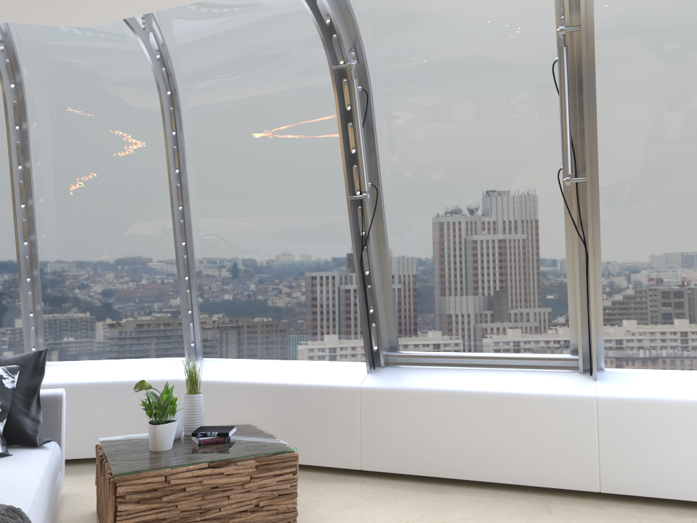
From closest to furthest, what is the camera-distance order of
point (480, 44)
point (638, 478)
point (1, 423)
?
point (1, 423)
point (638, 478)
point (480, 44)

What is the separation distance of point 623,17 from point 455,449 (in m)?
2.87

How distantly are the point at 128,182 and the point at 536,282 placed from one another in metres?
3.27

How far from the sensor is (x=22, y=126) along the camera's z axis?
4.64 metres

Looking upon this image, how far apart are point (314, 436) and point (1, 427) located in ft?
6.53

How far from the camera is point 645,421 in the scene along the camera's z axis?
3.58 m

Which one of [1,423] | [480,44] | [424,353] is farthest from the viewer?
[424,353]

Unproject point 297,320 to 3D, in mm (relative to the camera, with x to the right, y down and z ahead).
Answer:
(-418, 479, 4908)

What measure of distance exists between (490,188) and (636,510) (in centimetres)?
216

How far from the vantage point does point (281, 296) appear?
491 centimetres

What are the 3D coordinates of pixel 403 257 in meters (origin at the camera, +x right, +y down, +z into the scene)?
(0.41, -0.03, 4.47)

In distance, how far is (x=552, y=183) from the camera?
13.1ft

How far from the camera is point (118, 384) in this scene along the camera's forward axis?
4.71 meters

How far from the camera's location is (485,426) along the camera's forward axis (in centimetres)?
392

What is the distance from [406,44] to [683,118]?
178cm

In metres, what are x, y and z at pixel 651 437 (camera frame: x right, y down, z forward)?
(1.79, 1.04, 3.57)

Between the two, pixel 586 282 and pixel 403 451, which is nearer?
pixel 586 282

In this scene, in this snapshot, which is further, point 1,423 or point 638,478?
point 638,478

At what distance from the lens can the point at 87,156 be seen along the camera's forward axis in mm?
4798

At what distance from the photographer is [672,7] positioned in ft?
11.5

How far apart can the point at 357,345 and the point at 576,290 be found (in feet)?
5.66

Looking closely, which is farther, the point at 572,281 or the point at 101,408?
the point at 101,408

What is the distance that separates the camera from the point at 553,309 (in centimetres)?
418
